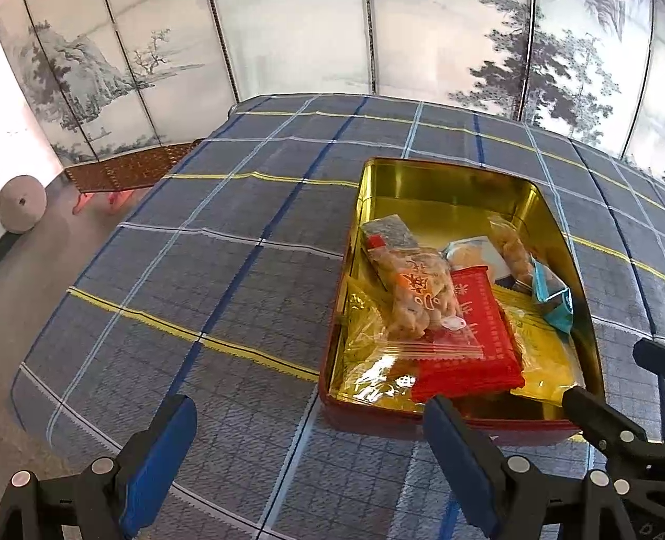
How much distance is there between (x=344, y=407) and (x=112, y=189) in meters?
2.006

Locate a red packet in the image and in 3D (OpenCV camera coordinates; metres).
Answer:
(474, 342), at (0.078, 0.037, 0.160)

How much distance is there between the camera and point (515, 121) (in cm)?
49.8

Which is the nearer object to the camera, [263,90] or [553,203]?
[553,203]

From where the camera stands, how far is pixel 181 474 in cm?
15.8

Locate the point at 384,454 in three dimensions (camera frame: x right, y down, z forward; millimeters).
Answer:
(32, 108, 166)

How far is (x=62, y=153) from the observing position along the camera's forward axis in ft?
4.476

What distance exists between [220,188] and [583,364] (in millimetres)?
401

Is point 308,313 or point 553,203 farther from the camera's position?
point 553,203

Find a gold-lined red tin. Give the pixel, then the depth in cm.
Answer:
(447,175), 28.8 cm

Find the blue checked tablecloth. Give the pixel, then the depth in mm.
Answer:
(218, 295), 256 mm

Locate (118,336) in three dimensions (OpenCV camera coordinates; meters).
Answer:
(-0.187, 0.054, 0.233)

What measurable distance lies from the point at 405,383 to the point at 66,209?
2.592m

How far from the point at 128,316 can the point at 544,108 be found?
1169 millimetres

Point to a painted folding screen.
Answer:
(364, 33)

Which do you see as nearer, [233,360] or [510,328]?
[510,328]

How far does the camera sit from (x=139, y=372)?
210 mm

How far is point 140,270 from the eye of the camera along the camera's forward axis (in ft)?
0.938

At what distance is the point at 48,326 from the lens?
0.245m

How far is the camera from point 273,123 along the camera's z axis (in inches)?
19.61

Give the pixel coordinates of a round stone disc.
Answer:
[21,203]

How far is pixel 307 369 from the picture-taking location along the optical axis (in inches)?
8.17
